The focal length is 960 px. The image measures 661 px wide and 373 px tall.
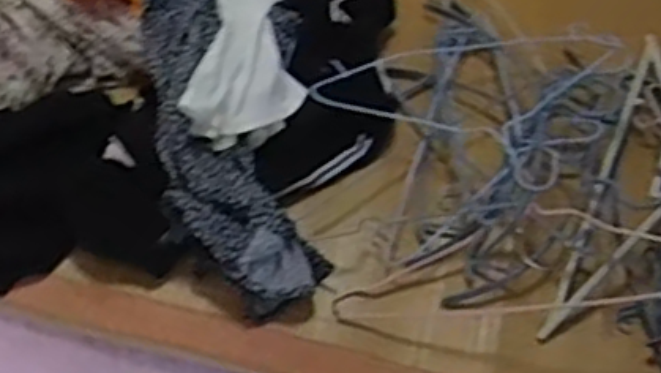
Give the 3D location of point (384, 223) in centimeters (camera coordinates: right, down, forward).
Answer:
(5.7, 3.9, 103.2)

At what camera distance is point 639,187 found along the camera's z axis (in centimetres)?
110.5

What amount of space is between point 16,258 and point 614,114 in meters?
0.685

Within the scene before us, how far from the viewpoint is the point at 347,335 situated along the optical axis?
0.977 m

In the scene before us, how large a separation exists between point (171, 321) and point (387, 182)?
292 millimetres

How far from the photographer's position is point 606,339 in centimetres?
98.9

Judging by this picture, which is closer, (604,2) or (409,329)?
(409,329)

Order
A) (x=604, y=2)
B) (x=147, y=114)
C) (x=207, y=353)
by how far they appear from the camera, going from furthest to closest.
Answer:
1. (x=604, y=2)
2. (x=147, y=114)
3. (x=207, y=353)

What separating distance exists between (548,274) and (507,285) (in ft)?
0.144

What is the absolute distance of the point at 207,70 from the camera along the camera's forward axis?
1.017 m

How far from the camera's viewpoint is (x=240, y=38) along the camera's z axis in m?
1.046

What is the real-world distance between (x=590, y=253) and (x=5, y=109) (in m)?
0.659

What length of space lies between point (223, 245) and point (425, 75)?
355 millimetres

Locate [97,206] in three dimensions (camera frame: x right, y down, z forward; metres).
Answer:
(-0.251, 0.021, 1.013)

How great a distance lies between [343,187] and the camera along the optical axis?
1091mm

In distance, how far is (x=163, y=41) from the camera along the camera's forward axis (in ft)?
3.489

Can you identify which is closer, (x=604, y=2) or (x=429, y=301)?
(x=429, y=301)

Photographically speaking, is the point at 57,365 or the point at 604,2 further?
the point at 604,2

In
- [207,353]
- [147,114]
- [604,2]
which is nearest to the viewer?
[207,353]

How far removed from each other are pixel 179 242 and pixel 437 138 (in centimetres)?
31.8

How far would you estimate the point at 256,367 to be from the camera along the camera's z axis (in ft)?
3.134

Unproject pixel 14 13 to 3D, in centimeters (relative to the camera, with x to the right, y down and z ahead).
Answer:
(-36.2, -19.8, 107.1)

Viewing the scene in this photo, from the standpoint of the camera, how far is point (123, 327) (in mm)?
971
